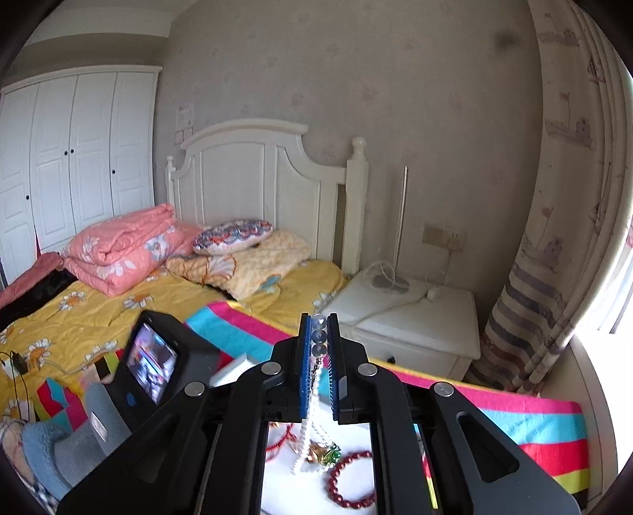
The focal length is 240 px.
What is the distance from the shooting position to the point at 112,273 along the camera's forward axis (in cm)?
74.1

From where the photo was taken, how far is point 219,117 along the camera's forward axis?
1.236 m

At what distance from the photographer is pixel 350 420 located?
2.56 inches

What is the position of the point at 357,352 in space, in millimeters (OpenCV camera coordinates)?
(15, 36, 91)

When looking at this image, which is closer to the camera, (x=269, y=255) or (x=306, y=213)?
(x=269, y=255)

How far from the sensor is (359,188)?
37.25 inches

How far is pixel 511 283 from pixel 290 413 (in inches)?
31.12

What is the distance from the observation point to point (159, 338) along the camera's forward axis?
142 millimetres

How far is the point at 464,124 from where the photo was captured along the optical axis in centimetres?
70.4

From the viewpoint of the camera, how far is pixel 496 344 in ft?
1.878

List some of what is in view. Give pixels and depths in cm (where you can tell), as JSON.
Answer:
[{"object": "pink quilt", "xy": [123, 246], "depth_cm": 79.9}, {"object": "white pearl necklace", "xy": [313, 420]}, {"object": "tray", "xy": [285, 487]}]

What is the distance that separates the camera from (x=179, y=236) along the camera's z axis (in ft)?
3.704

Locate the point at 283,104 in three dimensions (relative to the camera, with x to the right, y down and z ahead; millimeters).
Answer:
(-172, -780, 1023)

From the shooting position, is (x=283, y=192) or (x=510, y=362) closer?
(x=510, y=362)

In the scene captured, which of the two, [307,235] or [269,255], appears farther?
[307,235]

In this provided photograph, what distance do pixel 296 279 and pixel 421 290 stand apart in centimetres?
49.8

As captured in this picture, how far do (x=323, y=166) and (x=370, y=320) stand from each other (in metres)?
0.663

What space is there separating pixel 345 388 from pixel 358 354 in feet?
0.067
